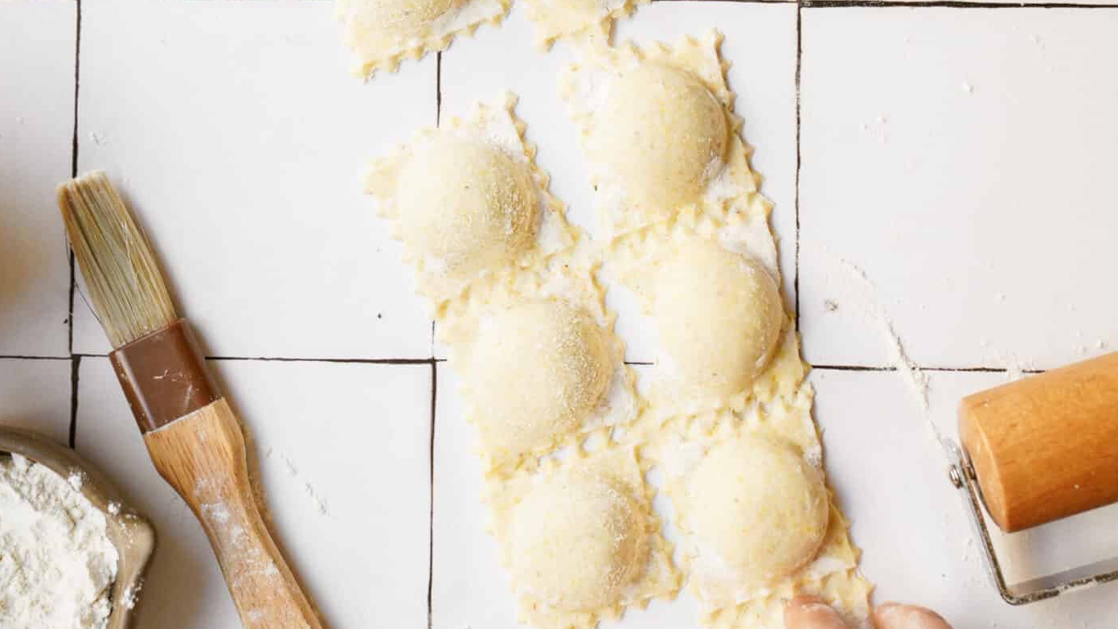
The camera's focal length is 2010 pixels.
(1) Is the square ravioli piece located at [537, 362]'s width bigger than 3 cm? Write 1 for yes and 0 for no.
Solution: 1
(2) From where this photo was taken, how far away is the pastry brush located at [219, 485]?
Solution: about 56.0 cm
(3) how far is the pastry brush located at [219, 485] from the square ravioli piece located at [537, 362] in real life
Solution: about 9.5 cm
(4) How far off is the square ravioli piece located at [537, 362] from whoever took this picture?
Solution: about 55.6 cm
